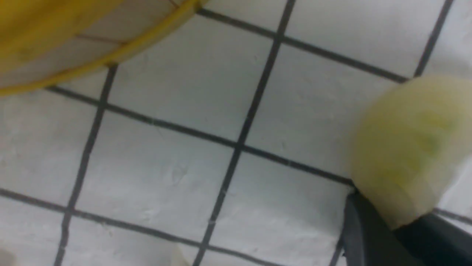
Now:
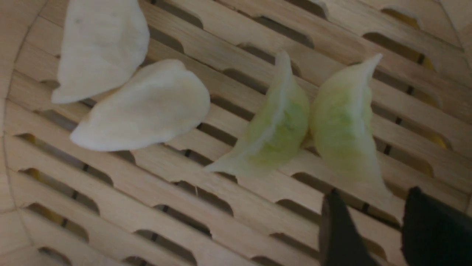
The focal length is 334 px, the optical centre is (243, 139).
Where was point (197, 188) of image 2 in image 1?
out of view
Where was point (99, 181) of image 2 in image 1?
out of view
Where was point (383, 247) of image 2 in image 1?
out of view
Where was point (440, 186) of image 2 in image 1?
out of view
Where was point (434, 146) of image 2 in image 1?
out of view
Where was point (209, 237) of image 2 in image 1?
out of view
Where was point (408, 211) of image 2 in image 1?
on the gripper
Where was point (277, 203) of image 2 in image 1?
out of view
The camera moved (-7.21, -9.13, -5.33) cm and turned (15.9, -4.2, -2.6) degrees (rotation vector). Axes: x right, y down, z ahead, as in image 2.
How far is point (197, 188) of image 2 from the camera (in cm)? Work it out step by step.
Same point in image 1: out of view, so can't triangulate
Depth by eye ≈ 15.0 cm
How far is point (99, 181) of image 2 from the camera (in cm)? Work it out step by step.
Same point in image 1: out of view, so can't triangulate
Depth by eye ≈ 15.2 cm
